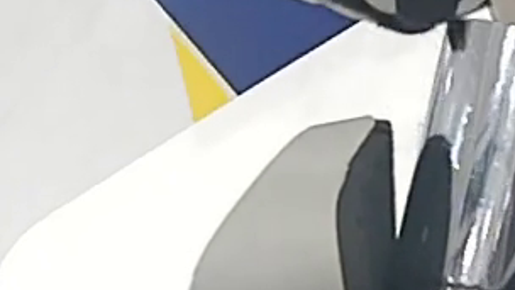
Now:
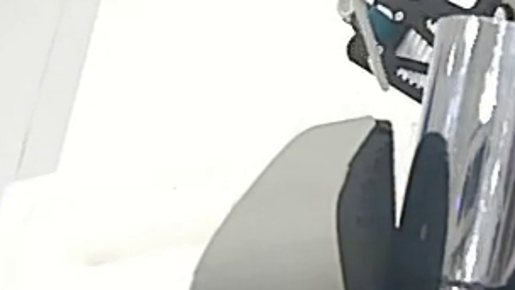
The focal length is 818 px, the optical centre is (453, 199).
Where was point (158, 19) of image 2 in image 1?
out of view
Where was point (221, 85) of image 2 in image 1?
out of view
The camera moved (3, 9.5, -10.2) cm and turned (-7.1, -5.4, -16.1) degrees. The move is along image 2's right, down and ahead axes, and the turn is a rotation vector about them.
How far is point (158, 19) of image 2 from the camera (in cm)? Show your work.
In image 1: out of view, so can't triangulate
Estimated depth ≈ 64.0 cm
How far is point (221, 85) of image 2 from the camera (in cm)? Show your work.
In image 1: out of view, so can't triangulate
Estimated depth ≈ 57.0 cm
